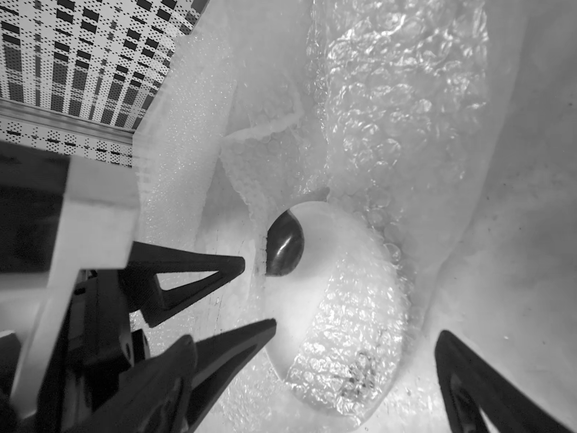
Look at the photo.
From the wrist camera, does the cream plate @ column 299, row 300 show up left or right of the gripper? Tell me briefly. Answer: Left, judging by the image.
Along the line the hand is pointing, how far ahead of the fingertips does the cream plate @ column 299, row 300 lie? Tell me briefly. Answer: About 10.4 cm.
